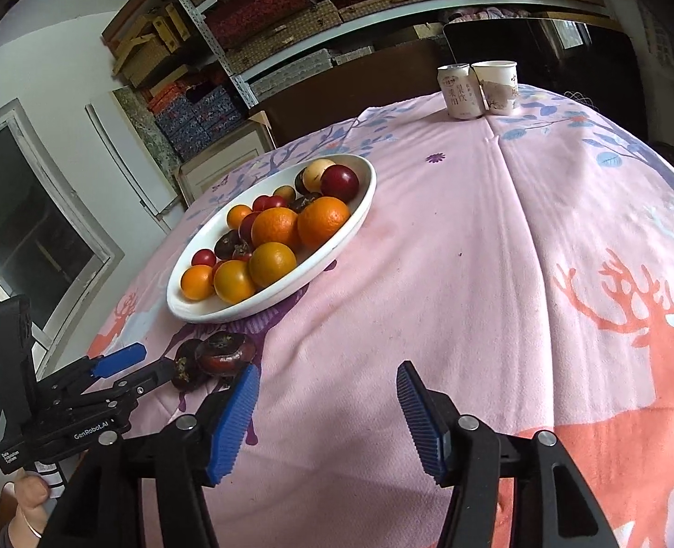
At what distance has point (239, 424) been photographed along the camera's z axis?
8.0 centimetres

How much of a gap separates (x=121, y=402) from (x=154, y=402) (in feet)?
0.30

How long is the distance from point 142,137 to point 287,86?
88.4 centimetres

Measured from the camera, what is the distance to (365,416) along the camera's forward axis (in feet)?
0.44

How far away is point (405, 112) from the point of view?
49.1 centimetres

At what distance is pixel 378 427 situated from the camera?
125 mm

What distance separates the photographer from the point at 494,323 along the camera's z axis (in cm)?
13.7

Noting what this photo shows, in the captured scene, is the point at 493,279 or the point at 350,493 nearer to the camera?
the point at 350,493

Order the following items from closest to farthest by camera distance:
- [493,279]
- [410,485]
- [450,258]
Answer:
[410,485] → [493,279] → [450,258]

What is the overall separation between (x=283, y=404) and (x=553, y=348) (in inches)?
6.18

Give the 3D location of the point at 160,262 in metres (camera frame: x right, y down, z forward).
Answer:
(-0.326, -0.026, 0.456)

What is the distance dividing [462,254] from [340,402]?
0.414 ft

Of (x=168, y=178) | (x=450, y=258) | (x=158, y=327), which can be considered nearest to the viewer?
(x=450, y=258)

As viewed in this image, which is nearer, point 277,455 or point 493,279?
point 277,455

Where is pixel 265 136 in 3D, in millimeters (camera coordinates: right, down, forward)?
(-321, -638, 1175)

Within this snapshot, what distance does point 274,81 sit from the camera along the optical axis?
1086 mm

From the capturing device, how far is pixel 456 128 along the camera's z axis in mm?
355

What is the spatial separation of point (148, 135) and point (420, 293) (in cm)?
177.4

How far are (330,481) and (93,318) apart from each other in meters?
1.34

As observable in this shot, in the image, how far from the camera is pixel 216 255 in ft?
1.02

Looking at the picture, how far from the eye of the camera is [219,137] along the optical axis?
1347mm

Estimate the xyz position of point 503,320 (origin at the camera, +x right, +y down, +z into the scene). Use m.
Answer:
(0.091, 0.024, 0.136)

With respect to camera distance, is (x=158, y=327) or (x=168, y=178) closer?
(x=158, y=327)
